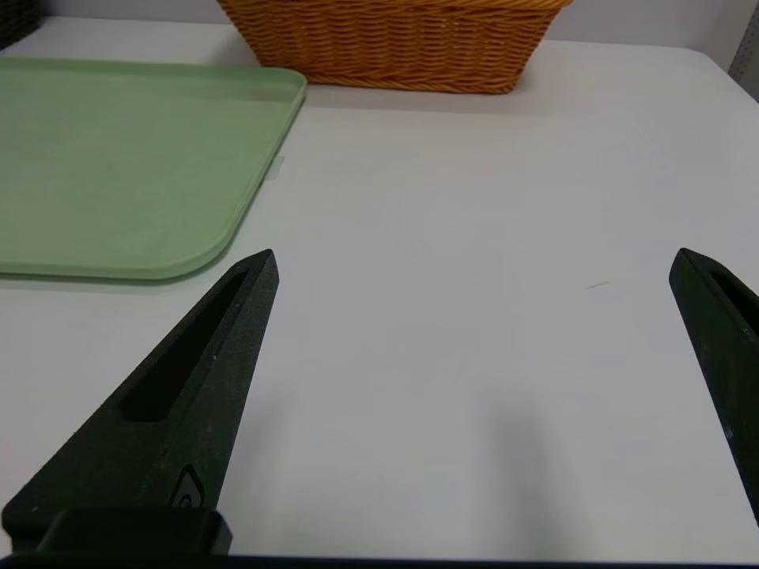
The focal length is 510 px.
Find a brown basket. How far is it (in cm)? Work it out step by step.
Position in the image: (453, 46)
Edges: (250, 46), (535, 46)
Apparent span = 535 − 250 = 285 px
Physical span ≈ 23.9 cm
Depth = focal length × physical span ÷ apparent span = 510 × 23.9 ÷ 285 = 42.8 cm
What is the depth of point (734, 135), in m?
0.41
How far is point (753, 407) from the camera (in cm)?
8.6
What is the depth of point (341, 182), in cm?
33.9
